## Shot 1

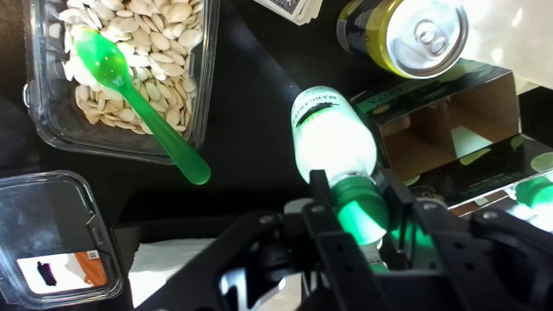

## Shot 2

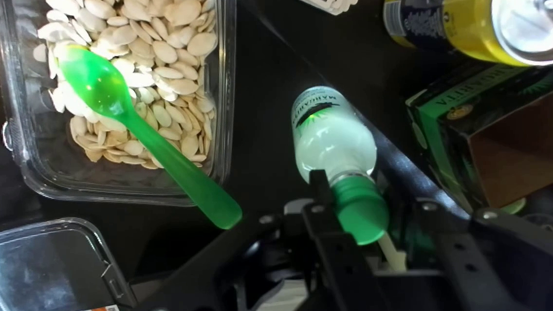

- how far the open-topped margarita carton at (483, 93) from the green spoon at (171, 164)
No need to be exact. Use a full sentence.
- A straight line from the open-topped margarita carton at (483, 93) to the green spoon at (171, 164) would be 210 millimeters long.
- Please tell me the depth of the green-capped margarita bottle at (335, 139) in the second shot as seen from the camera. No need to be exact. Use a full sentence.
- Relative to the camera, the green-capped margarita bottle at (335, 139) in the second shot sits at a depth of 192 millimeters.
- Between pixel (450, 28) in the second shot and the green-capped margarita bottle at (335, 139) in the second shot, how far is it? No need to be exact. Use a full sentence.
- Going straight from the green-capped margarita bottle at (335, 139) in the second shot to pixel (450, 28) in the second shot covers 81 millimeters.
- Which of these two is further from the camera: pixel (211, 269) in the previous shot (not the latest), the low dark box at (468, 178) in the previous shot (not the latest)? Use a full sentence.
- Comparing pixel (211, 269) in the previous shot (not the latest) with the low dark box at (468, 178) in the previous shot (not the latest), the object at greater depth is the low dark box at (468, 178) in the previous shot (not the latest).
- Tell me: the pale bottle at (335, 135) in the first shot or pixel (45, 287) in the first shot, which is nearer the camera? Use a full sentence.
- Of pixel (45, 287) in the first shot and the pale bottle at (335, 135) in the first shot, the one nearer the lens is the pale bottle at (335, 135) in the first shot.
